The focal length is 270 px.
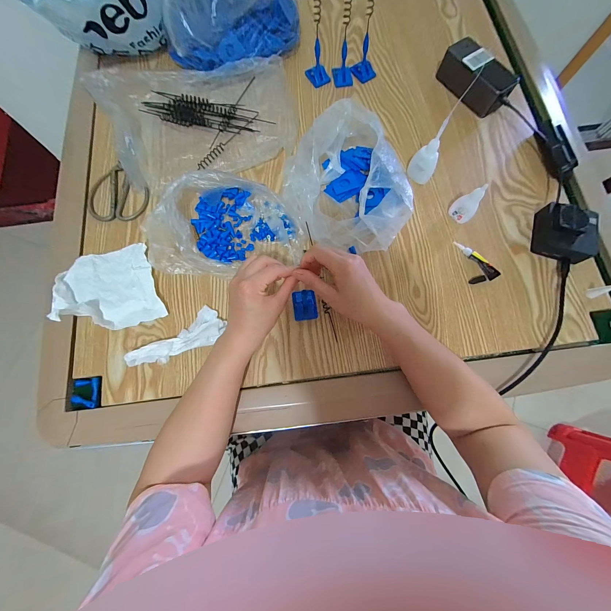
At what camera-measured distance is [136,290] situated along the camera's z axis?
0.409m

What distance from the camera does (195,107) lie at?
0.497 m

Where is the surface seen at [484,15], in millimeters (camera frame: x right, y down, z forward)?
(370, -598, 559)

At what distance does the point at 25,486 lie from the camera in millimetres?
1214

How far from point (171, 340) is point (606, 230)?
2.368 ft

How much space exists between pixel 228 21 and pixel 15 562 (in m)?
2.096

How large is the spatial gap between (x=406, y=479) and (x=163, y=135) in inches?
25.95

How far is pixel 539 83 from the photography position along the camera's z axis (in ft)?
1.750

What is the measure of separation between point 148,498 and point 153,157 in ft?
1.683

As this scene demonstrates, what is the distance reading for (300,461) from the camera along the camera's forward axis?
0.421 meters

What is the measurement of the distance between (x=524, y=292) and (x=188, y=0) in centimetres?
68.6

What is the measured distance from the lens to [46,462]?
4.123 ft

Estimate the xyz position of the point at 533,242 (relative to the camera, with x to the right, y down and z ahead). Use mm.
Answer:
(368, -101, 437)

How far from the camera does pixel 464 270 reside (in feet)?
1.387

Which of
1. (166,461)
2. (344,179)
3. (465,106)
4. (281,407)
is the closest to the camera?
(166,461)

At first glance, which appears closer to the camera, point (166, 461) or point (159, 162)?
point (166, 461)

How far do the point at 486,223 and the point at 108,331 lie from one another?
2.011 ft

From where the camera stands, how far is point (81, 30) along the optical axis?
44.1 centimetres

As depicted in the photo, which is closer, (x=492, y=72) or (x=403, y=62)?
(x=492, y=72)

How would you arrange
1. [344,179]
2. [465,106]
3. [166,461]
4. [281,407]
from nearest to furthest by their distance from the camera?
[166,461]
[281,407]
[344,179]
[465,106]

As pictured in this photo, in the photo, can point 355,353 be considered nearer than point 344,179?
Yes

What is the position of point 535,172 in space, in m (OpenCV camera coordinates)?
(0.400, -0.232, 0.470)

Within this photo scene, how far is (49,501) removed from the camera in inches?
49.74
